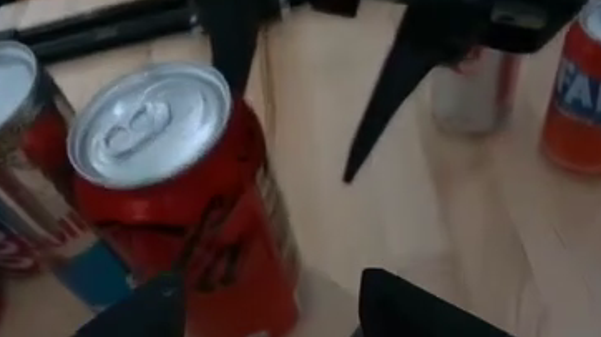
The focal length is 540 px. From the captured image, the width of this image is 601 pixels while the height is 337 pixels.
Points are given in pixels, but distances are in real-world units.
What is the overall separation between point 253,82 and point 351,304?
1.245 ft

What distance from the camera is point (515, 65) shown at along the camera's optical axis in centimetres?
43.8

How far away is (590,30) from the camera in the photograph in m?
0.367

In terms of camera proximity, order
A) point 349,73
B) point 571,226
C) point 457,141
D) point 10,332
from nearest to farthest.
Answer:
point 10,332
point 571,226
point 457,141
point 349,73

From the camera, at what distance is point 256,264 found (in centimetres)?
17.9

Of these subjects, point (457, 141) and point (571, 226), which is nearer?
point (571, 226)

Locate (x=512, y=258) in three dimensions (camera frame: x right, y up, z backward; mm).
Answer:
(149, -65, -403)

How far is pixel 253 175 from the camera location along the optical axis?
16.2cm

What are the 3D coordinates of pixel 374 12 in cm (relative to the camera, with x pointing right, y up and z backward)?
(7.8, 17.0, -61.6)

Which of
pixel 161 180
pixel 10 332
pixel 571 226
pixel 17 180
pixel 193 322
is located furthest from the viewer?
pixel 571 226

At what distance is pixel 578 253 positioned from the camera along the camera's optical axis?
1.306 ft

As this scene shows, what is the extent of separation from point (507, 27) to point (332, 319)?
0.139 meters

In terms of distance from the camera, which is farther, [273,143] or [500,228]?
[273,143]

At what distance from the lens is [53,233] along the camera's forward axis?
0.645ft

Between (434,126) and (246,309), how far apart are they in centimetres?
34.3

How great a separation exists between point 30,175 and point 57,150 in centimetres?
1.3

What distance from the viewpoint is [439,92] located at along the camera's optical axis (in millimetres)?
464

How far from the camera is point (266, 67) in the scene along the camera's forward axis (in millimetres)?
591

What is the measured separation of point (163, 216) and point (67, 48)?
2.014ft

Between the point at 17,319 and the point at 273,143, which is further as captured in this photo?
the point at 273,143

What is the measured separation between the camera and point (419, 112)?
0.511 meters

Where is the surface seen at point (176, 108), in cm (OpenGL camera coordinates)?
(-3.8, 1.8, -16.0)
